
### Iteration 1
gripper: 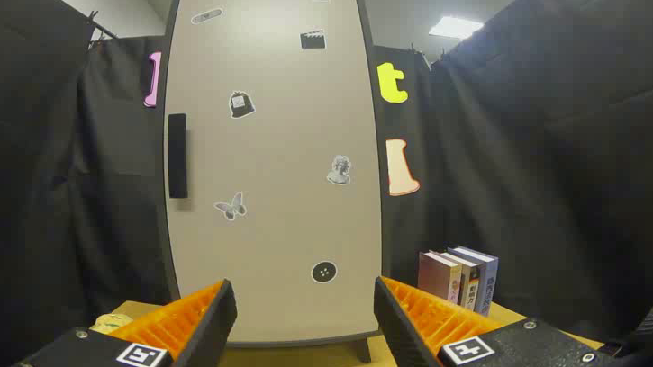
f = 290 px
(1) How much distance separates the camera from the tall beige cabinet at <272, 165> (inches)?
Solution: 15.8 inches
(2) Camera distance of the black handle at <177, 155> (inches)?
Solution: 14.5 inches
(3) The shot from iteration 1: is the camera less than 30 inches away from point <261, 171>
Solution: yep
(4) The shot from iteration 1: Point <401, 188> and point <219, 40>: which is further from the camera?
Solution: point <401, 188>

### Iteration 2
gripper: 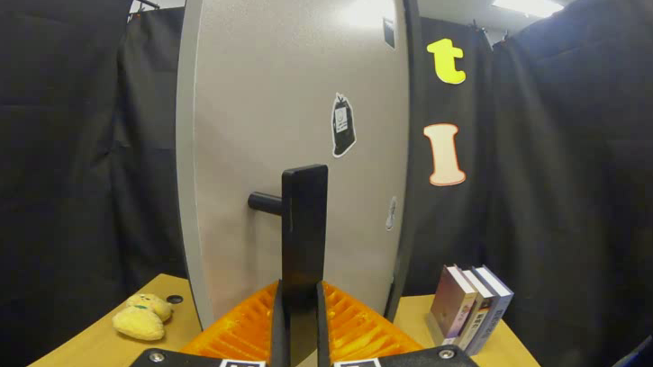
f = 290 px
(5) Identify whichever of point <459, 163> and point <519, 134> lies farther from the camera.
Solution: point <459, 163>
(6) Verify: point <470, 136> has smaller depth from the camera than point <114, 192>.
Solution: nope
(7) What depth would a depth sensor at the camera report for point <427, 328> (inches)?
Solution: 25.6 inches

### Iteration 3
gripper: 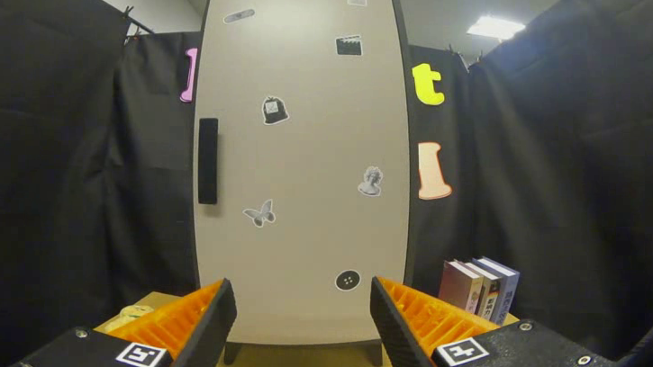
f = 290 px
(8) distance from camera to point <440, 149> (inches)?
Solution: 54.0 inches
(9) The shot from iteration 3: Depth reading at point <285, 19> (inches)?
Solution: 17.8 inches

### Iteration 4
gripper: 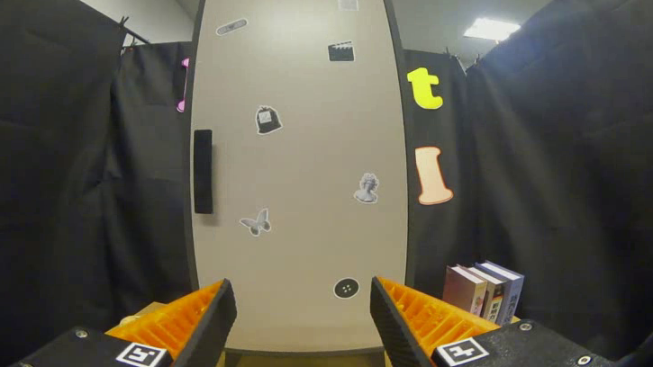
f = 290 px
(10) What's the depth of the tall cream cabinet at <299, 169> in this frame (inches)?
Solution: 18.1 inches
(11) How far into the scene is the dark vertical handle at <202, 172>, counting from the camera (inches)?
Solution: 17.3 inches
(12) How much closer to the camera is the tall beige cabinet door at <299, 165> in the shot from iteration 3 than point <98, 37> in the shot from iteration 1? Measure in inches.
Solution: 23.6 inches
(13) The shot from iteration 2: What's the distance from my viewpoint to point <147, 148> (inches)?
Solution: 38.4 inches
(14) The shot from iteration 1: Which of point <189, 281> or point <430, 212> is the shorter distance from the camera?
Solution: point <189, 281>
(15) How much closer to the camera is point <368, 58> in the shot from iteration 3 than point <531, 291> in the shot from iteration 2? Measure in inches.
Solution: 15.3 inches
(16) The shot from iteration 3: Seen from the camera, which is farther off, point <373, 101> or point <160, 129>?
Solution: point <160, 129>
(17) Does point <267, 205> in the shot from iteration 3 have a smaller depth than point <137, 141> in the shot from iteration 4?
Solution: yep
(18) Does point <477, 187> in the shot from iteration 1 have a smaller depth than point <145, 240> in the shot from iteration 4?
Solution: nope
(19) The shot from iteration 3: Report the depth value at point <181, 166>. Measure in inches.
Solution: 39.6 inches
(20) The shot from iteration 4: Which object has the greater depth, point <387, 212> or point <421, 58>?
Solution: point <421, 58>
